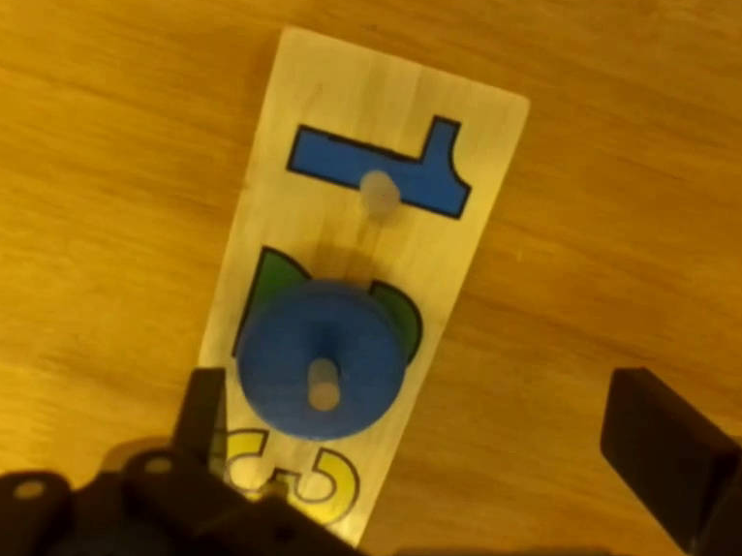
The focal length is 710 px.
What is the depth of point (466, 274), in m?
0.170
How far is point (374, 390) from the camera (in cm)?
16.3
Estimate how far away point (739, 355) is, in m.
0.180
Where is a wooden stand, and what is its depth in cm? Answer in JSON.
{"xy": [350, 70], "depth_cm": 15.2}
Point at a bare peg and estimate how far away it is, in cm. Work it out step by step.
Position in the image: (379, 195)
Edges: (364, 175), (392, 213)
Size in pixels = sqrt((392 - 364)^2 + (213 - 175)^2) = 47 px
True size ≈ 1.1 cm
Distance = focal length * true size / size in pixels = 710 * 1.1 / 47 = 16.6 cm
